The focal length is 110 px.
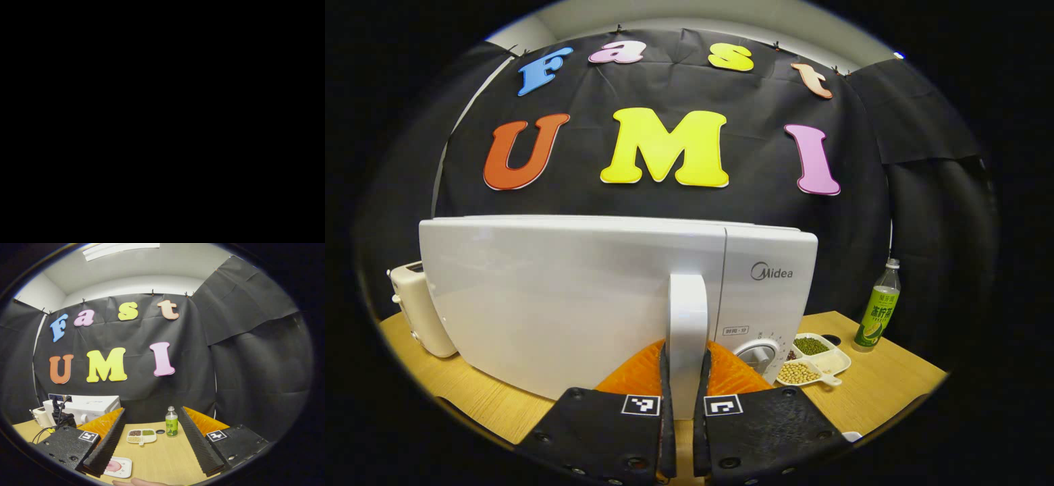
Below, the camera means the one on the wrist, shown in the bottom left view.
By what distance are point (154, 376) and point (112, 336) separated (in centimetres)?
51.8

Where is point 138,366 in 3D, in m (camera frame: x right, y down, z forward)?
(-0.181, 0.019, 0.807)

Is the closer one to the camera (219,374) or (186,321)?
(219,374)

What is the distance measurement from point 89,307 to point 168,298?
86.2cm

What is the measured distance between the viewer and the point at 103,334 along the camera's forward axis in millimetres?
799

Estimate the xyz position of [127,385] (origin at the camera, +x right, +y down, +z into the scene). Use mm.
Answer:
(-255, 175, 766)

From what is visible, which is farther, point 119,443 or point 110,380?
point 110,380

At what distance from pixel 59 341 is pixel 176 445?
127.1 cm

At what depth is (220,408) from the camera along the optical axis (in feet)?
2.338

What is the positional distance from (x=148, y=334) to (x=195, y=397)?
692 millimetres

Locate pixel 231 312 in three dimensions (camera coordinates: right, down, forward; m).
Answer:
(0.514, -0.422, 0.570)

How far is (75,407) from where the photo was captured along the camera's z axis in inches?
13.90

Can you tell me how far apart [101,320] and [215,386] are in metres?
1.215

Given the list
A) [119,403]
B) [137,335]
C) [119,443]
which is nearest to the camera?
[119,443]

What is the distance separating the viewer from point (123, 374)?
2.559ft

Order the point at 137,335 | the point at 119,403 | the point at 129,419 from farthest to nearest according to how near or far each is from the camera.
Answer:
the point at 137,335, the point at 129,419, the point at 119,403

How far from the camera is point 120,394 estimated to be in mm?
742

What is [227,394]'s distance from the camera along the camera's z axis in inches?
26.17

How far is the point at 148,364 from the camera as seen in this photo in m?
0.816

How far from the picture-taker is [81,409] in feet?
1.113

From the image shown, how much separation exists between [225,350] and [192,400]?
1.659ft

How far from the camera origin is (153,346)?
0.840m

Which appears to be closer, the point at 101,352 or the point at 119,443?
the point at 119,443
